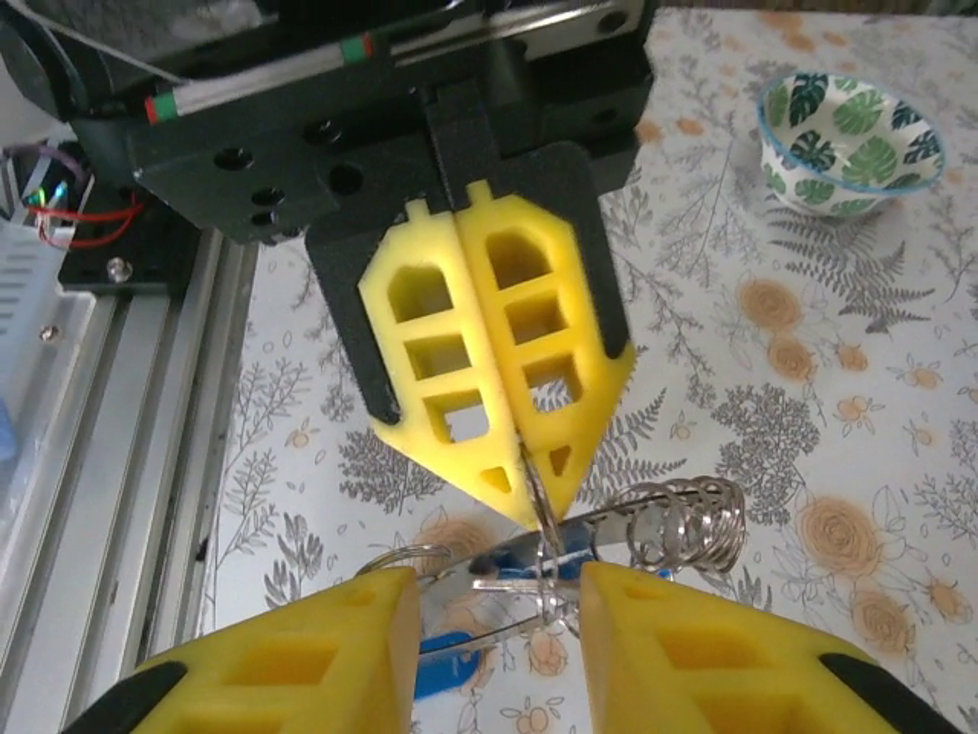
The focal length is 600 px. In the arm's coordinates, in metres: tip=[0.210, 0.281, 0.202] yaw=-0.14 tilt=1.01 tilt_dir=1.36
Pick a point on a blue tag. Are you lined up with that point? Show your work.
Blue tag: at (450, 672)
Where the gripper would land if it went straight down: (455, 689)
Error right in the picture: about -0.003 m
Error up in the picture: about 0.006 m
Picture right, in the arm's axes = (cos(yaw), sin(yaw)) = (cos(-0.14), sin(-0.14)) = (0.990, -0.140)
Picture up, in the arm's axes = (-sin(yaw), cos(yaw)) = (0.140, 0.990)
Move = error right * picture right + error up * picture up = -0.003 * (0.990, -0.140) + 0.006 * (0.140, 0.990) = (-0.002, 0.006) m
New position = tip + move = (0.210, 0.281) + (-0.002, 0.006) = (0.208, 0.287) m
Length of the move = sqrt((-0.002)^2 + 0.006^2) = 0.006 m
Lined up (within 0.02 m)? 0.006 < 0.02, so yes
